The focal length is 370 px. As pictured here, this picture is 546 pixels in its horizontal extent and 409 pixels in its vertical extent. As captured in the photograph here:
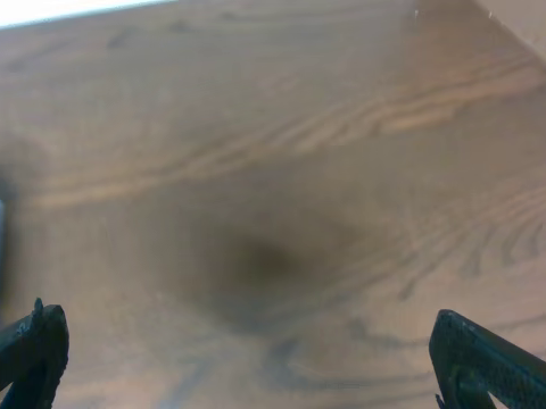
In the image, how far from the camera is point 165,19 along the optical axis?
0.524m

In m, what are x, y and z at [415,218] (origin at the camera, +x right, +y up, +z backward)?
(0.139, -0.014, -0.371)

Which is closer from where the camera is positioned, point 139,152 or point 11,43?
point 139,152

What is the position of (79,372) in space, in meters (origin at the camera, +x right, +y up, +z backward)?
(-0.152, -0.131, -0.277)

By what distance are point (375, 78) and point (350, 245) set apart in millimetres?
244

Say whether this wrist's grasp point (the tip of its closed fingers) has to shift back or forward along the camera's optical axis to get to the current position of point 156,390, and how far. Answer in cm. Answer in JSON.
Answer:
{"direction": "forward", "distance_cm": 18.1}

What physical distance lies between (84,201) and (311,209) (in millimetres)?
226

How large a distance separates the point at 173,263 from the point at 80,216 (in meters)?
0.108

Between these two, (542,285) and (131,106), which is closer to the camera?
(542,285)

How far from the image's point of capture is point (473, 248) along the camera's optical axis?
35.8 cm

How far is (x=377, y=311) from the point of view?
1.049 feet

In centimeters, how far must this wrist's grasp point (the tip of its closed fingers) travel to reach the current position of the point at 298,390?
21.9

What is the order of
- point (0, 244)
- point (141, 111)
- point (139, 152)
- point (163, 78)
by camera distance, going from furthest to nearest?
point (163, 78), point (141, 111), point (139, 152), point (0, 244)

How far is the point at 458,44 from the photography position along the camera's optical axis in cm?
52.6

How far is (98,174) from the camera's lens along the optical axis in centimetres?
37.6

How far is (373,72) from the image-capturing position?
485 mm

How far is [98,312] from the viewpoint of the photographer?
302mm

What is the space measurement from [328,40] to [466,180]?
0.266 metres

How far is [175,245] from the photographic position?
1.113 feet

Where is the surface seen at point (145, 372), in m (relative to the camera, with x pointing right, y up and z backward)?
(-0.100, -0.131, -0.281)

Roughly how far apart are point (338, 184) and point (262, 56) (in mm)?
222

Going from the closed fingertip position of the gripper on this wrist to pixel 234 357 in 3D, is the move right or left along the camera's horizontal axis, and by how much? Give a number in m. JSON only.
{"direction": "left", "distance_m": 0.024}

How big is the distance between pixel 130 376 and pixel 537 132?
497 millimetres

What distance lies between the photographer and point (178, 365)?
0.286 meters

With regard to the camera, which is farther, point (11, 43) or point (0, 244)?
point (11, 43)

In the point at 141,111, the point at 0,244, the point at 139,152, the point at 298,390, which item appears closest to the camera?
the point at 298,390

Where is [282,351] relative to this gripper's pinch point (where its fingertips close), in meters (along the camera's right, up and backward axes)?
(0.014, -0.084, -0.202)
